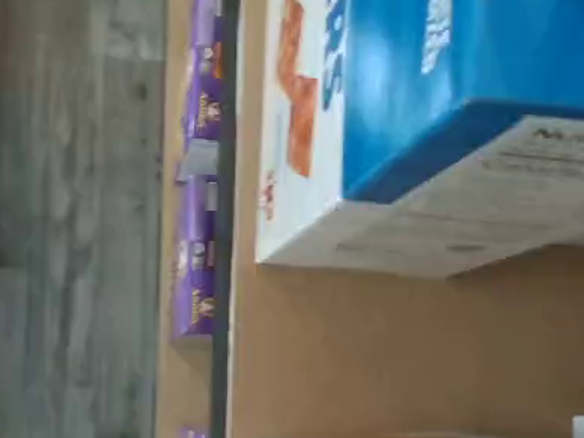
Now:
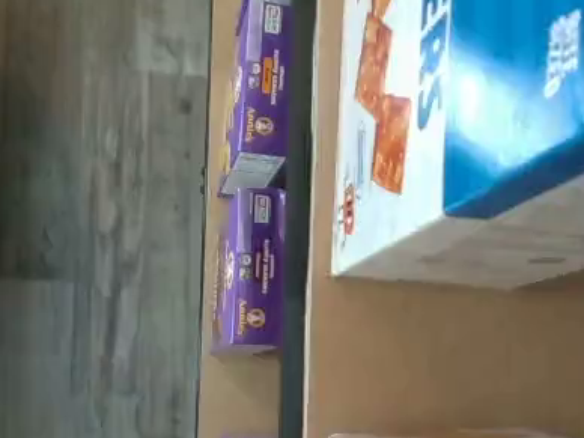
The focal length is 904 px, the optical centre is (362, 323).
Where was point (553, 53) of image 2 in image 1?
[430, 28]
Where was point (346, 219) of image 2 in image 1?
[267, 204]
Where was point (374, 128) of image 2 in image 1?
[289, 110]
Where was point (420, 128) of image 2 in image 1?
[324, 109]
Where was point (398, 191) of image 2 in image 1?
[307, 175]
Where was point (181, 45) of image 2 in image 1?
[136, 29]
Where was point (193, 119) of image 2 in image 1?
[149, 105]
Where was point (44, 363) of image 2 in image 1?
out of view
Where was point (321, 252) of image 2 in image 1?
[245, 239]
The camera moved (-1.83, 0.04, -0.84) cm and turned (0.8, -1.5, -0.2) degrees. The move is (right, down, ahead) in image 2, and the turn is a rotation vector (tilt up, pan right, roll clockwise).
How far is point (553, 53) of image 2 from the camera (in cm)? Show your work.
Match in image 1: (430, 28)
Lens distortion: small
Without the rotation = (430, 28) rotated by (-0.8, 1.5, 0.2) degrees = (455, 42)
Shift in x = 455 - 553 = -98 px
Pixels from centre = 455 - 362 = 93 px
Depth = (focal length * move right - pixels from centre * move ahead) / shift = (904 * (-1.83) - 93 * (-0.84)) / (-98) = (-1654.32 - (-78.12)) / (-98) = -1576.2 / (-98) = 16.1 cm
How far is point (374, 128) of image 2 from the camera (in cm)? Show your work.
Match in image 1: (289, 110)
Lens distortion: small
Without the rotation = (289, 110) rotated by (-0.8, 1.5, 0.2) degrees = (314, 123)
Shift in x = 314 - 374 = -60 px
Pixels from centre = 314 - 362 = -48 px
Depth = (focal length * move right - pixels from centre * move ahead) / shift = (904 * (-1.83) - (-48) * (-0.84)) / (-60) = (-1654.32 - 40.32) / (-60) = -1694.64 / (-60) = 28.2 cm
